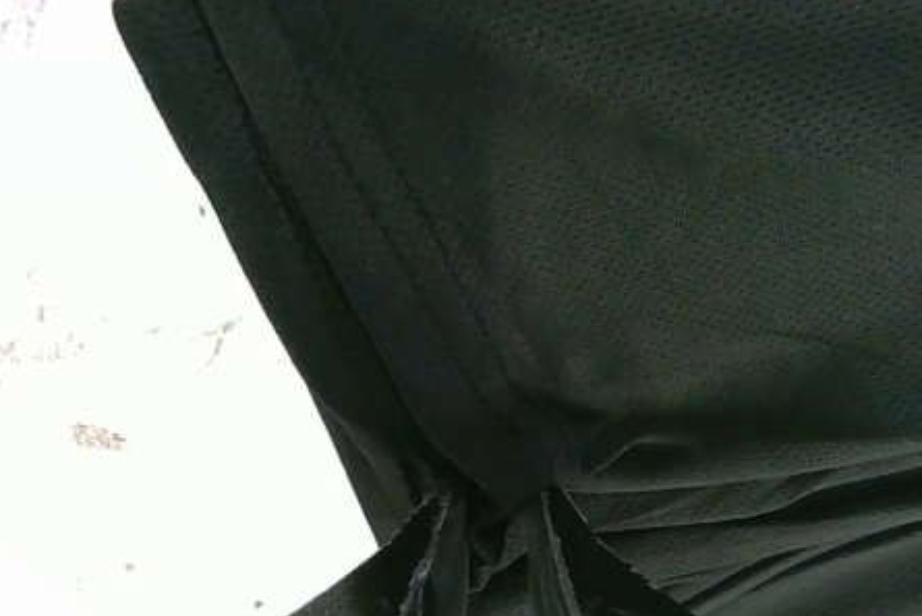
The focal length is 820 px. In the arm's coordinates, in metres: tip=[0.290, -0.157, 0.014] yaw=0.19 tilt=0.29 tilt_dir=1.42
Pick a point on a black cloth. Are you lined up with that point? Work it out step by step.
Black cloth: pixel (724, 216)
Going straight down, the gripper lands at: (493, 496)
Error right in the picture ~ 0.035 m
Error up in the picture ~ 0.053 m
Picture right, in the arm's axes = (cos(yaw), sin(yaw)) = (cos(0.19), sin(0.19)) = (0.982, 0.189)
Picture up, in the arm's axes = (-sin(yaw), cos(yaw)) = (-0.189, 0.982)
Move = error right * picture right + error up * picture up = 0.035 * (0.982, 0.189) + 0.053 * (-0.189, 0.982) = (0.024, 0.059) m
Goal = tip + move = (0.290, -0.157) + (0.024, 0.059) = (0.314, -0.098) m
Length of the move = sqrt(0.024**2 + 0.059**2) = 0.064 m
Lined up (within 0.02 m)? 0.064 >= 0.02, so no
